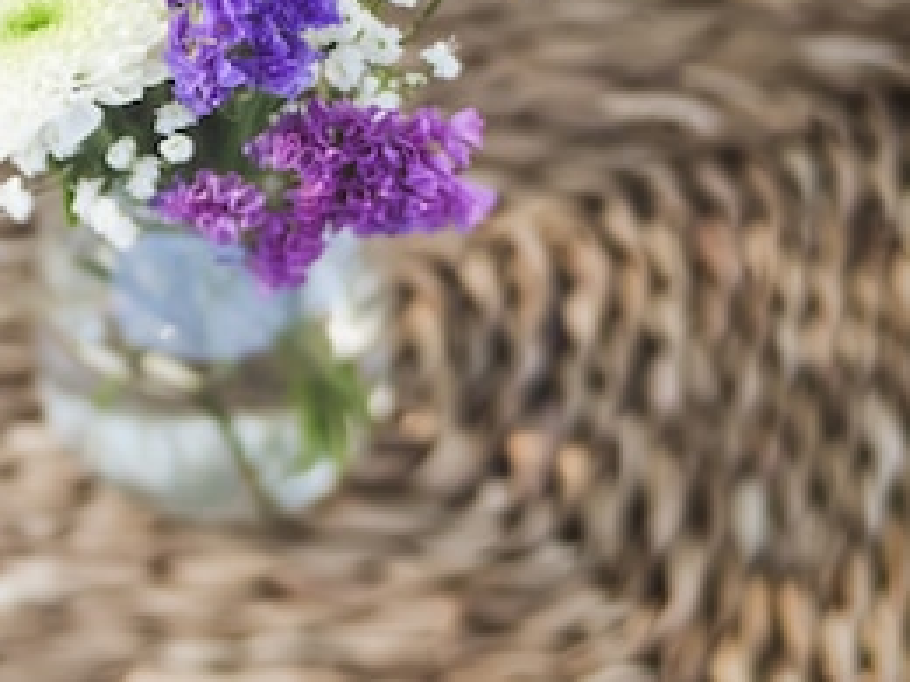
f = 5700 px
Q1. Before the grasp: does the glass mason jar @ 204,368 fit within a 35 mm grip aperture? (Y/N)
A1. N

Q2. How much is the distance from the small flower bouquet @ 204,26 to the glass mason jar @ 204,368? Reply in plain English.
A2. Going straight from the small flower bouquet @ 204,26 to the glass mason jar @ 204,368 covers 122 mm.

